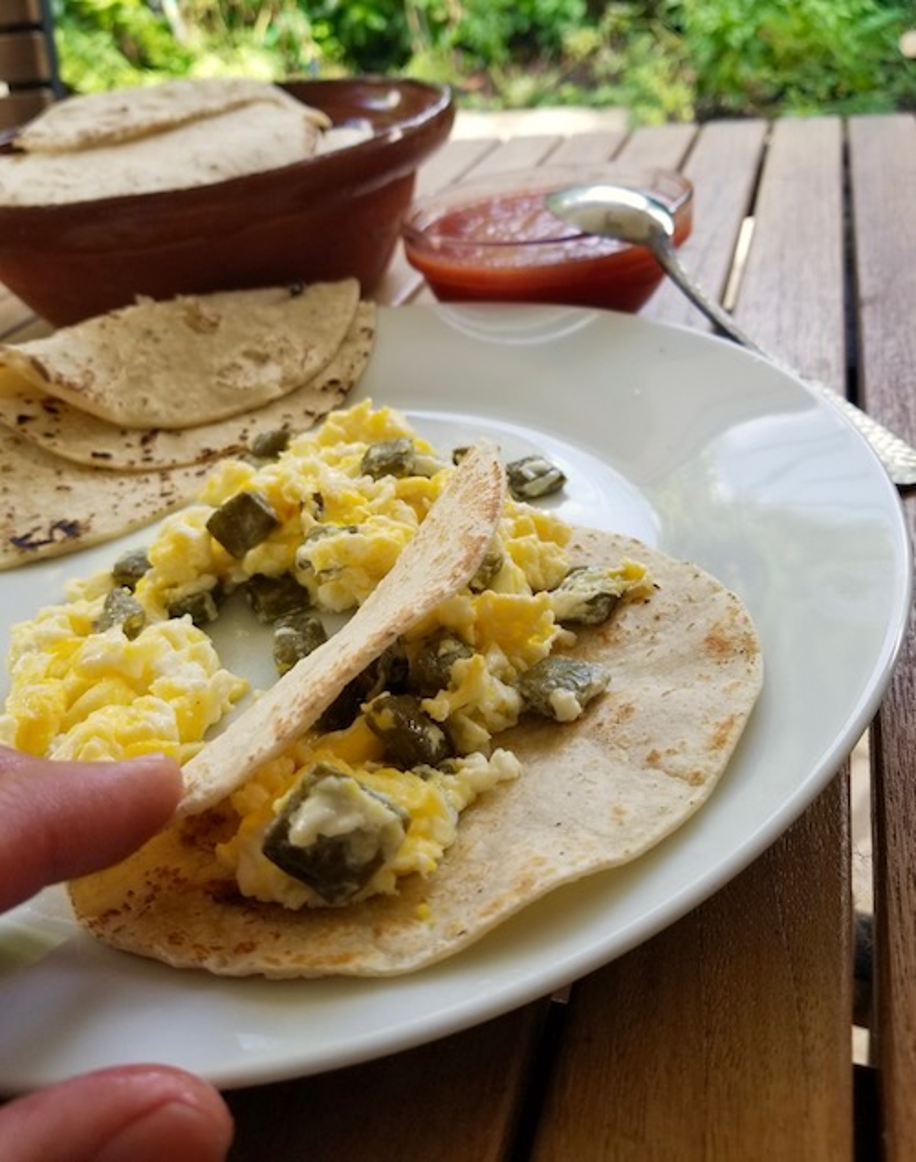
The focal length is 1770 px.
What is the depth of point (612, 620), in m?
0.435
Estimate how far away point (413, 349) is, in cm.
58.5
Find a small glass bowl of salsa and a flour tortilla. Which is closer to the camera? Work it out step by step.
Small glass bowl of salsa: at (535, 241), depth ≈ 59.7 cm
Flour tortilla: at (506, 829), depth ≈ 37.5 cm
Comparison: 37.5 < 59.7
Closer to the camera: flour tortilla
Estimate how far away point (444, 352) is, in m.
0.580
